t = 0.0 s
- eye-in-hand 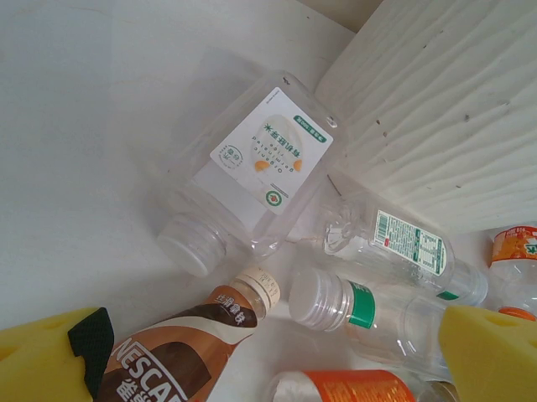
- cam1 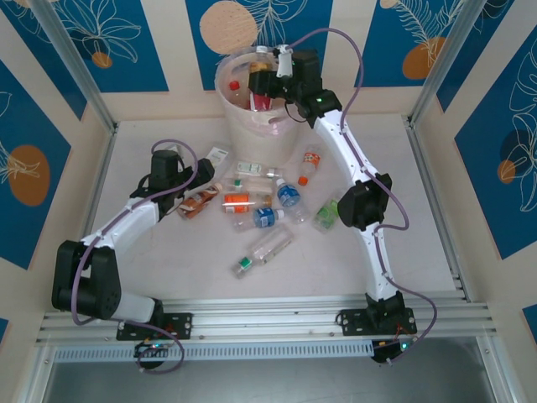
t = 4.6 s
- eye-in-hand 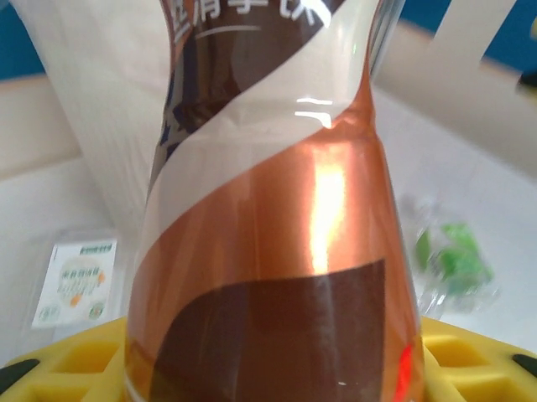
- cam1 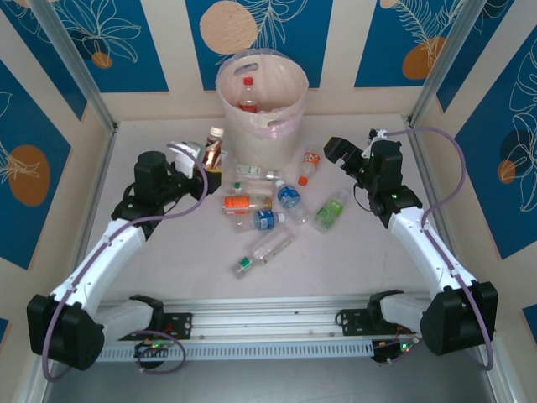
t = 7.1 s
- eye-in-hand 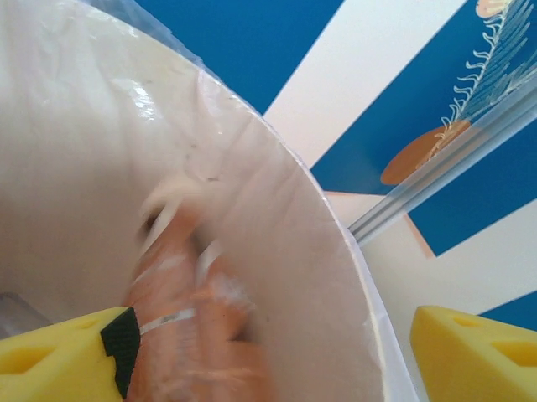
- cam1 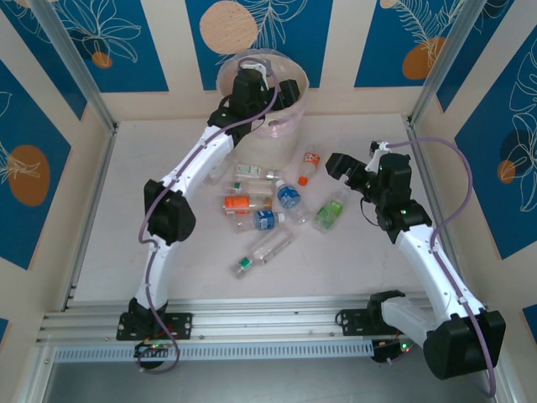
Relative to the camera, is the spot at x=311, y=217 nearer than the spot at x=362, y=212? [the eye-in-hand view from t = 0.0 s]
No
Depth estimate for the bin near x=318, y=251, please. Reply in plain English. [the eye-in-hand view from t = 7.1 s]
The bin near x=318, y=251 is at a depth of 0.168 m.
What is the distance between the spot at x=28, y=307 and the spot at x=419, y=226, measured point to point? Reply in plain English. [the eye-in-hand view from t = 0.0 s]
As the crow flies, the spot at x=28, y=307 to the spot at x=419, y=226 is 0.265 m.
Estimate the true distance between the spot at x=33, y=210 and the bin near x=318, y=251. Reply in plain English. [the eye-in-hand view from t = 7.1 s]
The vector from the spot at x=33, y=210 to the bin near x=318, y=251 has a length of 0.209 m.
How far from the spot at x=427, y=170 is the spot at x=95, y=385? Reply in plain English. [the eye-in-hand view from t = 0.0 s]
Going straight from the spot at x=95, y=385 to the spot at x=427, y=170 covers 0.232 m.
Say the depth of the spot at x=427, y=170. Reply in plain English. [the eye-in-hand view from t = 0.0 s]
The z-distance from the camera to the spot at x=427, y=170 is 0.239 m.
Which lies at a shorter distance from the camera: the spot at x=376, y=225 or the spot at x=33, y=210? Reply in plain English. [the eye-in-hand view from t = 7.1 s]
Between the spot at x=376, y=225 and the spot at x=33, y=210, the one more in the foreground is the spot at x=33, y=210.
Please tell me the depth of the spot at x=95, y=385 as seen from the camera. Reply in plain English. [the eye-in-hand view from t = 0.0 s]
From the lens, the spot at x=95, y=385 is about 0.088 m away.
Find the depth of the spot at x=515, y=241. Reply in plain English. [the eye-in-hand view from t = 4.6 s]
The spot at x=515, y=241 sits 0.492 m from the camera.
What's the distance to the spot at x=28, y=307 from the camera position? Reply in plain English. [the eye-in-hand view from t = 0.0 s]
The range from the camera to the spot at x=28, y=307 is 0.181 m.
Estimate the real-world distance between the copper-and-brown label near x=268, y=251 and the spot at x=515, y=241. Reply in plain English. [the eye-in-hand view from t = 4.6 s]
Going straight from the copper-and-brown label near x=268, y=251 to the spot at x=515, y=241 covers 0.577 m.
